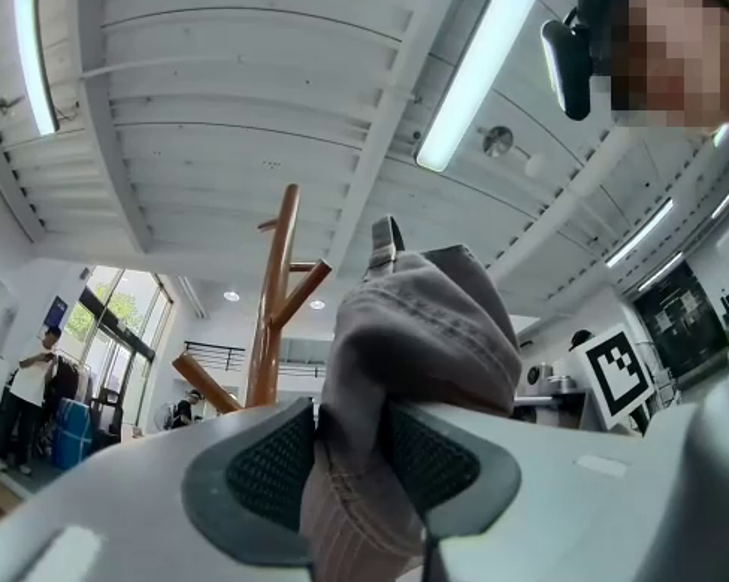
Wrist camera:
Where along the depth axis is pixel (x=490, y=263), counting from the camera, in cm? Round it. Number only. 262
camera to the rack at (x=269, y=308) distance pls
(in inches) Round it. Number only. 10
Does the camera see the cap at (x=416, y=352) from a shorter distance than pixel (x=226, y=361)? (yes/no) Yes.
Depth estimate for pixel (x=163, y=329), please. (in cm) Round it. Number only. 477
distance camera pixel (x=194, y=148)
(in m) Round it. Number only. 1.17
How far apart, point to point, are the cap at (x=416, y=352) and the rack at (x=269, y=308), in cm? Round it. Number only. 21
